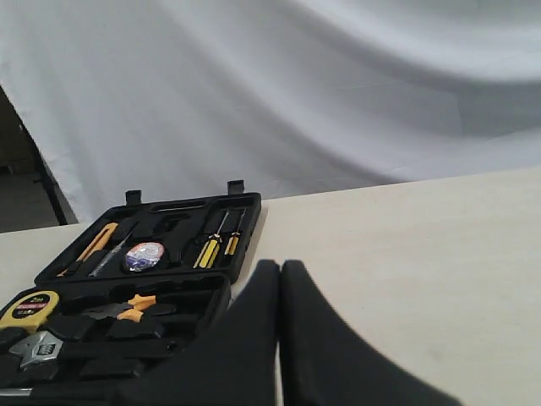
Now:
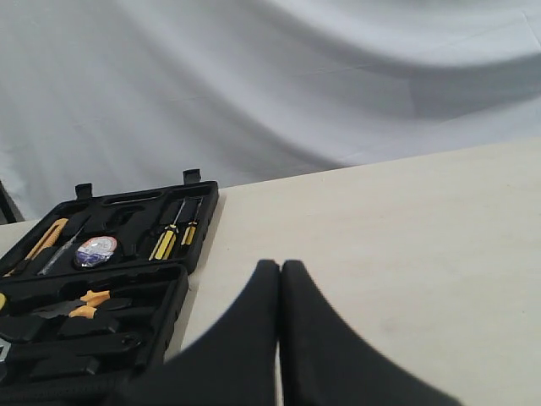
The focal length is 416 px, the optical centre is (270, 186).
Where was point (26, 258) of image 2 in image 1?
[78, 259]
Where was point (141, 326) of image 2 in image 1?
[185, 333]
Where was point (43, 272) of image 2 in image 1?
[94, 274]
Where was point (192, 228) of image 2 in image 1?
[235, 239]
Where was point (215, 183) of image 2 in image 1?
[257, 194]
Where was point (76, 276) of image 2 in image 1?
[124, 279]
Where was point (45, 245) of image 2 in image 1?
[95, 248]
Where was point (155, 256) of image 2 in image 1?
[199, 264]
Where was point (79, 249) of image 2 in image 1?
[128, 254]
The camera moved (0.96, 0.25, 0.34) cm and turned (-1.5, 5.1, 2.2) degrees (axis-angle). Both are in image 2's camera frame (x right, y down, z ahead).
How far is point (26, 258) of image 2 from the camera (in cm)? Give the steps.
In image 1: (78, 259)
Lens distortion: small
Corrected for the turn = (78, 259) rotated by (1.5, -5.1, -2.2) degrees = (35, 259)
Shift in x = 35 − 26 = 9 px, too small to triangulate
Estimated depth ≈ 57.1 cm
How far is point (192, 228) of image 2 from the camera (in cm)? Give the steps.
In image 1: (235, 239)
Lens distortion: small
Corrected for the turn = (235, 239) rotated by (1.5, -5.1, -2.2) degrees = (199, 231)
Shift in x = 199 − 192 = 7 px, too small to triangulate
Estimated depth ≈ 57.6 cm
